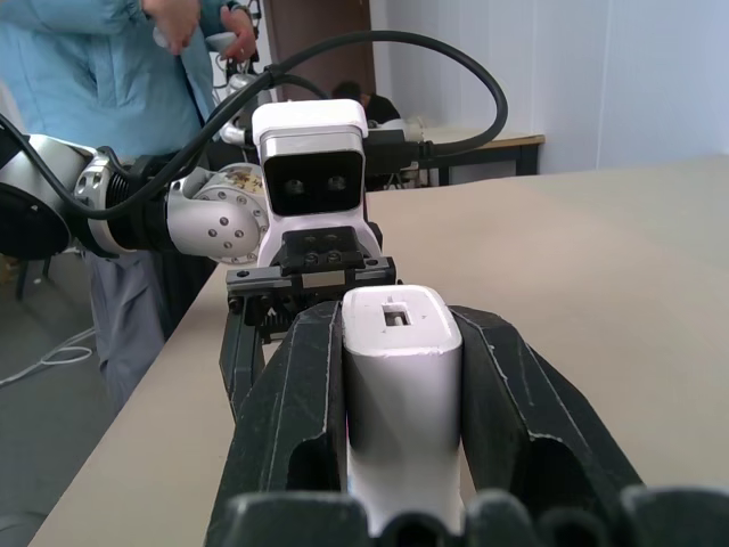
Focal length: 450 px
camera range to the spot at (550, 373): 6.8 cm
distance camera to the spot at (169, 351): 29.5 cm
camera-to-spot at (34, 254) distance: 28.8 cm
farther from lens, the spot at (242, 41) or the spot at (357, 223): the spot at (242, 41)
